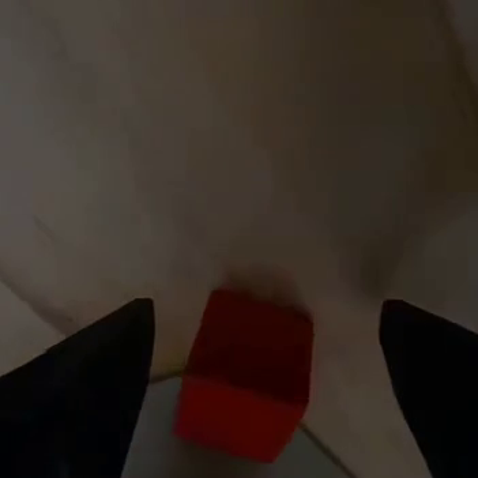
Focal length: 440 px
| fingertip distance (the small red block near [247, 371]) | 0.013 m |
